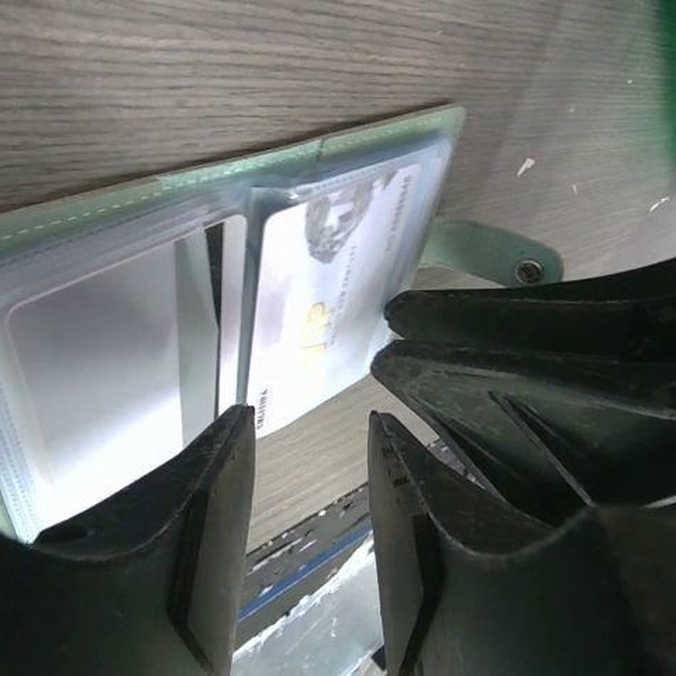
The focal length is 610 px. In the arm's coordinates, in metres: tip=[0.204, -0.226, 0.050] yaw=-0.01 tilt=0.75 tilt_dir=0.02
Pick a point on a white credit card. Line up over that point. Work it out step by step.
White credit card: at (341, 240)
Spot straight below the gripper: (242, 355)
Gap right in the image ~ 0.036 m
Gap up in the image ~ 0.019 m
Image right, in the arm's axes = (cos(yaw), sin(yaw)) = (cos(-0.01), sin(-0.01)) = (1.000, -0.010)
Image up, in the arm's axes = (-sin(yaw), cos(yaw)) = (0.010, 1.000)
Move = gap right * image right + gap up * image up = 0.036 * (1.000, -0.010) + 0.019 * (0.010, 1.000) = (0.036, 0.019) m
Target = tip + move = (0.204, -0.226) + (0.036, 0.019) = (0.240, -0.207) m
Distance to move = sqrt(0.036**2 + 0.019**2) = 0.041 m
Lined up before moving (within 0.02 m)? 0.041 >= 0.02, so no
